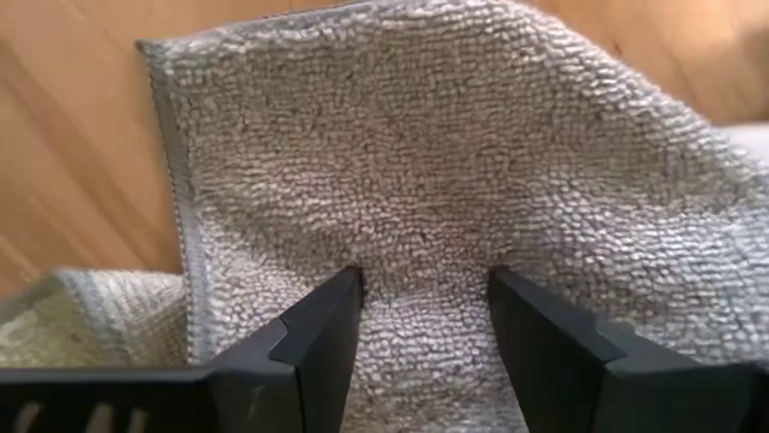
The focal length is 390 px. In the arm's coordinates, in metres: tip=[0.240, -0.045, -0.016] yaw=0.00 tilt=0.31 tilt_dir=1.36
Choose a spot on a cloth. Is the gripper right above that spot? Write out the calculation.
Cloth: at (415, 138)
Spot straight below the gripper: (427, 284)
Offset right in the picture ≈ -0.004 m
Offset up in the picture ≈ 0.039 m
Picture right, in the arm's axes = (cos(yaw), sin(yaw)) = (cos(0.00), sin(0.00)) = (1.000, 0.000)
Picture up, in the arm's axes = (-sin(yaw), cos(yaw)) = (0.000, 1.000)
Move = offset right × picture right + offset up × picture up = -0.004 × (1.000, 0.000) + 0.039 × (0.000, 1.000) = (-0.004, 0.039) m
New position = tip + move = (0.240, -0.045) + (-0.004, 0.039) = (0.236, -0.006) m
Length of the move = √((-0.004)² + 0.039²) = 0.039 m
Lined up (within 0.02 m)? 0.039 ≥ 0.02, so no
